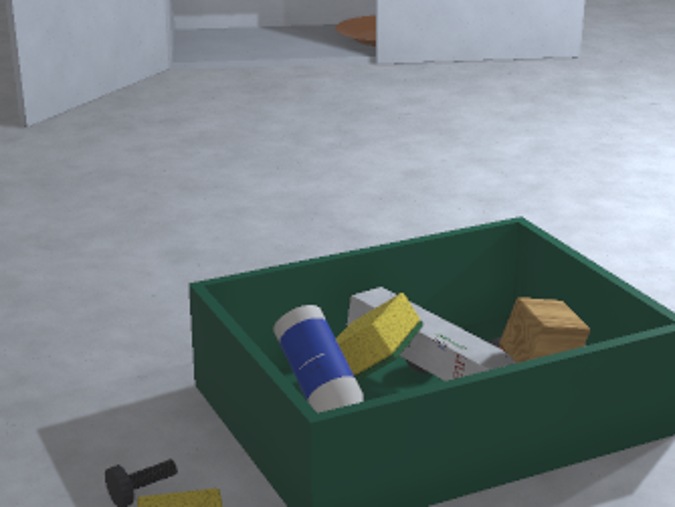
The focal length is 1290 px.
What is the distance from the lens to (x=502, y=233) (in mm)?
1448

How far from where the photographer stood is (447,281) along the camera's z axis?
4.724 feet

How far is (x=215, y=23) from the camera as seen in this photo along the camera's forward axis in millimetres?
2663

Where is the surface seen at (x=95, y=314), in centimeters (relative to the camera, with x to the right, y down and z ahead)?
(-28.5, 7.2, 151.2)

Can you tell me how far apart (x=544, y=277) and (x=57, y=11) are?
1086 millimetres

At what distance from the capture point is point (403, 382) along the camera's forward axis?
4.448 ft

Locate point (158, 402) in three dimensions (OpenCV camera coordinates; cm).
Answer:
(-18.6, 15.5, 132.5)

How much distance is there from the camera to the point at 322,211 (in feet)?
5.904

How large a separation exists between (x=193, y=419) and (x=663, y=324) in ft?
1.558

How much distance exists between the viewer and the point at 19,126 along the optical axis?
2.145m

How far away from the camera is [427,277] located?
1425 millimetres

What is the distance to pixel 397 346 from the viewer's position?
4.024 ft

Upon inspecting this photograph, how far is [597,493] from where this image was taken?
46.24 inches

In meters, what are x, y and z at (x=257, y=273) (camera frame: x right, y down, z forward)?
(-0.083, 0.021, 1.330)
